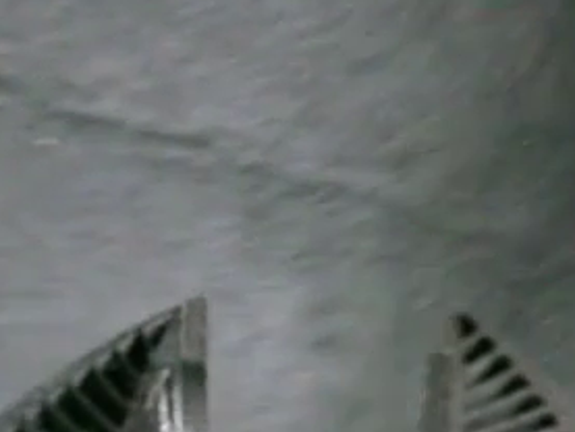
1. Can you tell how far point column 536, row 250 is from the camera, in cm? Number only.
21.9
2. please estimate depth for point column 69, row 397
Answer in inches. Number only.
4.3
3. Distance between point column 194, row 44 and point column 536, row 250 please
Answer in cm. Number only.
9.2
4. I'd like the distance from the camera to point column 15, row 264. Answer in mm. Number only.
207
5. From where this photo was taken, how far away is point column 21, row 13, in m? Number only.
0.195
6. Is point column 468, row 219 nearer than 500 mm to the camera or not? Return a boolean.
true
